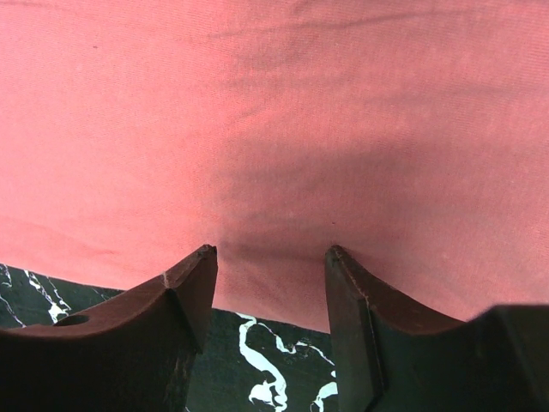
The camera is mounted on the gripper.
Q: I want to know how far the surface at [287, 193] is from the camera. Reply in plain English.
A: The camera is separated from the surface at [287, 193] by 145 millimeters.
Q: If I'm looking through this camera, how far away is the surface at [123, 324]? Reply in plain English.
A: The surface at [123, 324] appears at a camera distance of 71 millimeters.
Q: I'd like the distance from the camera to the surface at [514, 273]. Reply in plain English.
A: Measured from the camera, the surface at [514, 273] is 131 millimeters away.
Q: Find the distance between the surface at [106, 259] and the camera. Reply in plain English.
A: Looking through the camera, the surface at [106, 259] is about 194 millimeters away.
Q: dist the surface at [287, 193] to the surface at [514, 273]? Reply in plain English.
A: The straight-line distance between the surface at [287, 193] and the surface at [514, 273] is 88 millimeters.
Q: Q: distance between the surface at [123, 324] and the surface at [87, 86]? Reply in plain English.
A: Straight-line distance, the surface at [123, 324] to the surface at [87, 86]: 117 millimeters.
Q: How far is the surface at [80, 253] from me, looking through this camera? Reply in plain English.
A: From where the picture was taken, the surface at [80, 253] is about 199 millimeters away.
